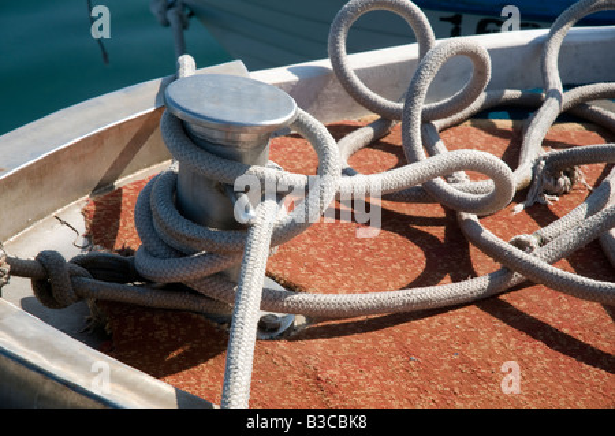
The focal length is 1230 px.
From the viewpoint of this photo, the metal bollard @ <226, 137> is 1.24 m away.
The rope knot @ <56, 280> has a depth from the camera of 1.30 m.
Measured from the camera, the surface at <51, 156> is 1.46 m away.
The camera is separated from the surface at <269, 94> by 1.28 m.
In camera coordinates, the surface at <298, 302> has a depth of 1.34 m.
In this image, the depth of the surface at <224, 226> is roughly 1.30 m.
